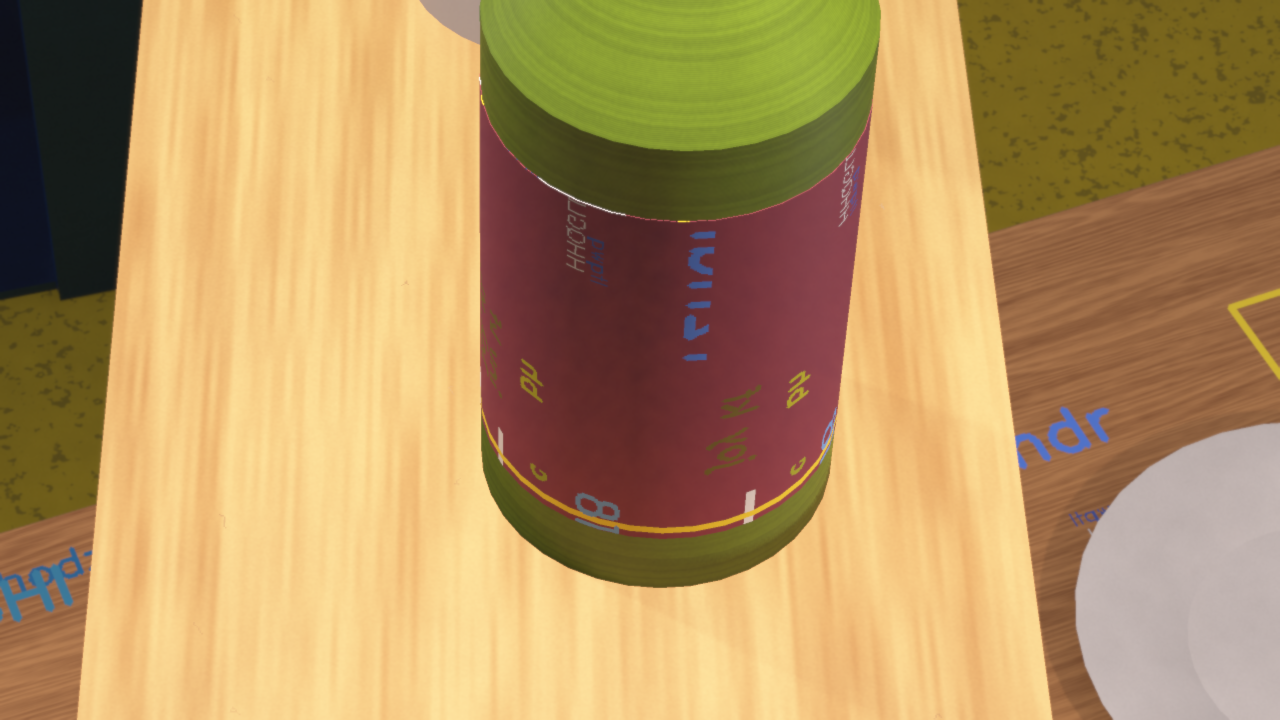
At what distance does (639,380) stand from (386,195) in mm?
127

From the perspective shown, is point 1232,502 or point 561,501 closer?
point 561,501

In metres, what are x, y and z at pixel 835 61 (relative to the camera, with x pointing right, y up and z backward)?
(0.032, 0.049, -0.579)

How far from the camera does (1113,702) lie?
125.4cm

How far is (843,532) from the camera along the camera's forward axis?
66.9cm

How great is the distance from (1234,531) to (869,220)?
627 mm

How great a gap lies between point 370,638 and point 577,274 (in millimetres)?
91

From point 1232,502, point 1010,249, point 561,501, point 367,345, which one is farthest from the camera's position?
point 1010,249

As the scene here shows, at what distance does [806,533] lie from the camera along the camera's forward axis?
0.669 meters

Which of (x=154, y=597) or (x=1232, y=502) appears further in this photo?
(x=1232, y=502)

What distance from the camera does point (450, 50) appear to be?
75.4cm

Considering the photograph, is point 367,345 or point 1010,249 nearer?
point 367,345

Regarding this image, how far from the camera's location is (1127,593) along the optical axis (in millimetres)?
1291

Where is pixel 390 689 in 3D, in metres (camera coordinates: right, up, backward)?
(-0.046, -0.060, -0.641)

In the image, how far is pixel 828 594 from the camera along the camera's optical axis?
65.9 centimetres

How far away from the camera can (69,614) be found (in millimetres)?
1283

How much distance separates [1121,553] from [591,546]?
0.676m

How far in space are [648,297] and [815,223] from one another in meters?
0.031

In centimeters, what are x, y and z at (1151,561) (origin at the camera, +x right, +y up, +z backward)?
(19.0, -7.5, -130.2)

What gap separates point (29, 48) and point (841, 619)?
1.852 meters

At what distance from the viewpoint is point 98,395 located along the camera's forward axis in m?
2.566

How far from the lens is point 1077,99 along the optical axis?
9.207 ft

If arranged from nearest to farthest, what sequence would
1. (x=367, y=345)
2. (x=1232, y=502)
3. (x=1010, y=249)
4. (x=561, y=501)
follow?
(x=561, y=501), (x=367, y=345), (x=1232, y=502), (x=1010, y=249)
